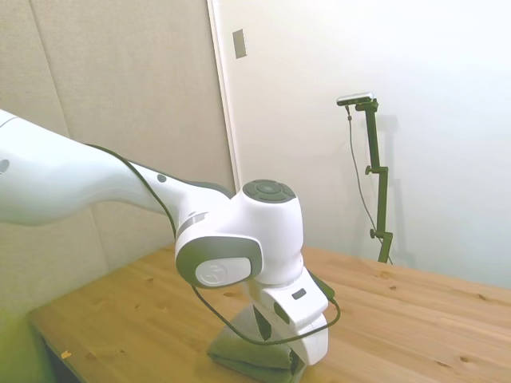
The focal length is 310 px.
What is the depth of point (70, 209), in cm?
35.5
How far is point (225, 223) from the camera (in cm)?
39.2
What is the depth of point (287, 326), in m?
0.466
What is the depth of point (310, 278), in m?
0.459
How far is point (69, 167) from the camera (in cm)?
33.1
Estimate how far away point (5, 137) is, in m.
0.299
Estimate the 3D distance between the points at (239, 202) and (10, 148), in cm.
24.1
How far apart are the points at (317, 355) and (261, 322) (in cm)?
15.7
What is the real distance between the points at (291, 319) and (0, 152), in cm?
37.3
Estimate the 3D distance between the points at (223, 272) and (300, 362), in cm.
24.4
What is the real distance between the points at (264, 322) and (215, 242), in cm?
27.4
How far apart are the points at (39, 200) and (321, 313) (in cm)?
37.2
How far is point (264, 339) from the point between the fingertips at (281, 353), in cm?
4.1
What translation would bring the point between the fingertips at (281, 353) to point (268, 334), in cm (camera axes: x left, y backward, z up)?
2.2, -2.6, 2.3
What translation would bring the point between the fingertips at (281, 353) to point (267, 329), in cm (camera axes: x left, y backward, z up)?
2.6, -1.7, 3.8
